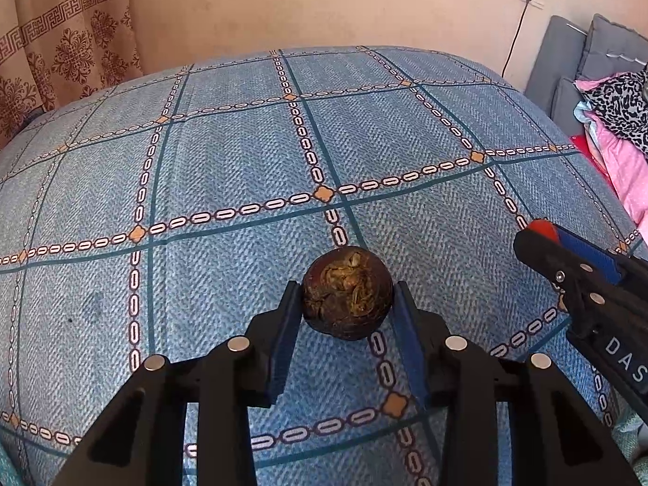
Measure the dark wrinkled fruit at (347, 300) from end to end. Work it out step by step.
Actual span: about 4.0 cm
Edge pixels: (347, 246), (347, 340)
Span in pixels = 340 - 246 = 94 px
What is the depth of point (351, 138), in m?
0.219
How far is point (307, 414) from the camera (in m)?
0.106
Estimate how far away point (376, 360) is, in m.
0.125
